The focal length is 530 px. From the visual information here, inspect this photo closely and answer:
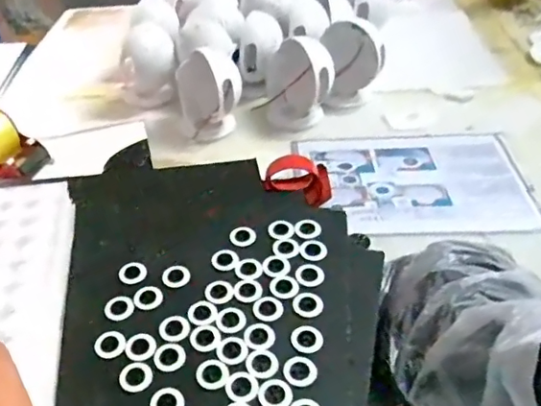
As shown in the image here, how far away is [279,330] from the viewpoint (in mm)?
504

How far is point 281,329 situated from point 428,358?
0.426 feet

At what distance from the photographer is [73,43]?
1.186m

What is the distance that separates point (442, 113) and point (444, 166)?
118 mm

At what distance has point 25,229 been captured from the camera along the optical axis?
1.749 ft

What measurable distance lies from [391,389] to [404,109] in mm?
537

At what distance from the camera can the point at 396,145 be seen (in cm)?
85.4

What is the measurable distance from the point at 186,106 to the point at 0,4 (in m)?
2.021

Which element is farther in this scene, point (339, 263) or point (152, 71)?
point (152, 71)

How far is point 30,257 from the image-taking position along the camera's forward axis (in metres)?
0.509

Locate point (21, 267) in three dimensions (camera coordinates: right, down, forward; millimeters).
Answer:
(-248, 64, 501)

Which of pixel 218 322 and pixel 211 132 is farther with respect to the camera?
pixel 211 132

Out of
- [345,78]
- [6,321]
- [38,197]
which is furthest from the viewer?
[345,78]

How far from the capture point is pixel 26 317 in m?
0.464

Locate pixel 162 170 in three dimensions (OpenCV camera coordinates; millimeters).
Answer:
(-167, -49, 797)

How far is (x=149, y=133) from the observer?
2.833 ft

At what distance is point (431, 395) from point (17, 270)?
400 mm

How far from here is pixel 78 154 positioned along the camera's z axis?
82.3 centimetres

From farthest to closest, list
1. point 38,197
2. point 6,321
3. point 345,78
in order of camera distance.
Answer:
point 345,78 > point 38,197 > point 6,321

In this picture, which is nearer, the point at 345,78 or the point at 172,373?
the point at 172,373

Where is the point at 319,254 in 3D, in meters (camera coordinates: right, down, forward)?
(0.050, 0.056, 0.576)

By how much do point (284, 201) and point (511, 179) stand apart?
342mm

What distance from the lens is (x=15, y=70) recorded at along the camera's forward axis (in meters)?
1.142
